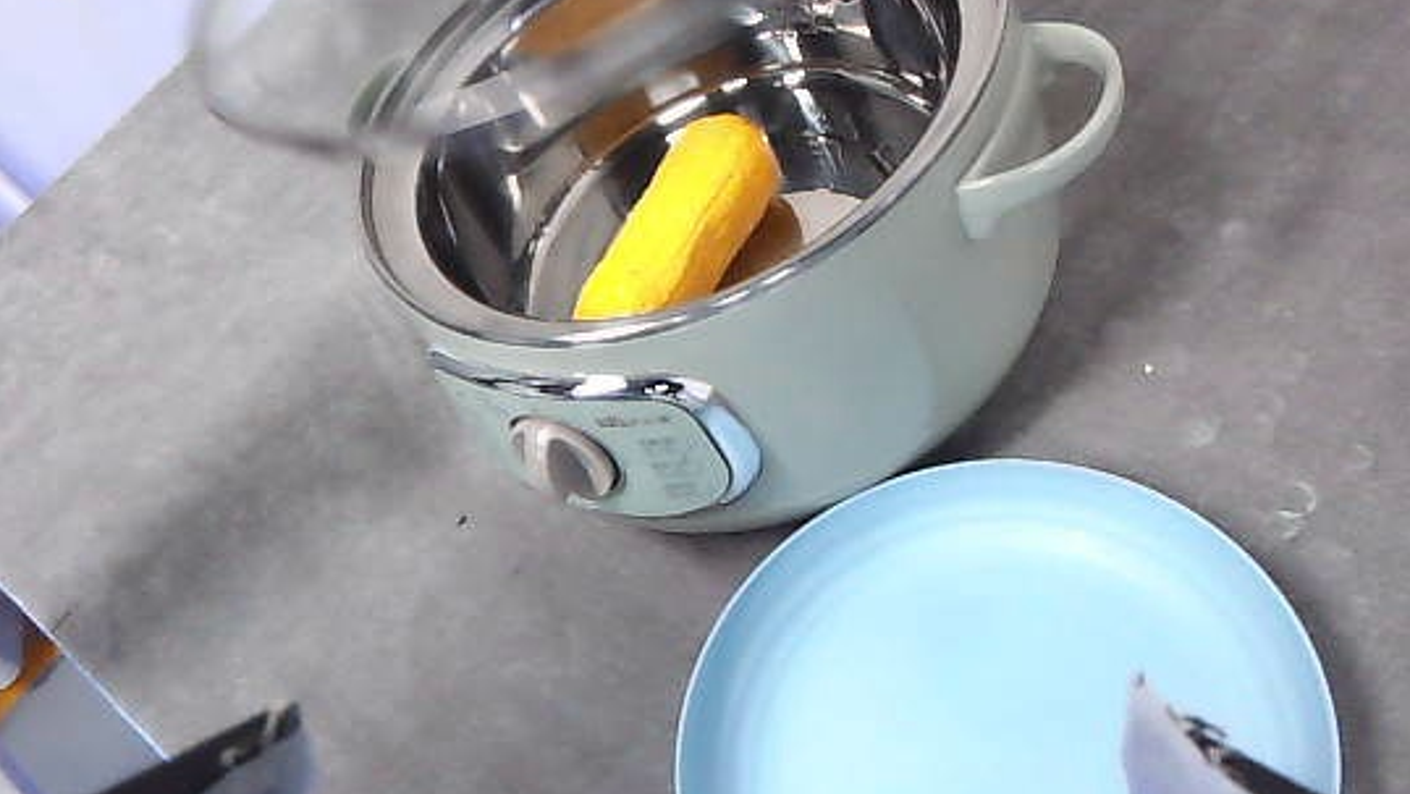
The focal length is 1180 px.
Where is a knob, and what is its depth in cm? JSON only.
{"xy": [564, 465], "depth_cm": 39.7}
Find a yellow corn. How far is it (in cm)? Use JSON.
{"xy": [711, 189], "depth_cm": 44.5}
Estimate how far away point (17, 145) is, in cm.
133.0
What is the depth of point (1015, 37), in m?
0.368
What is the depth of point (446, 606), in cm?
49.5
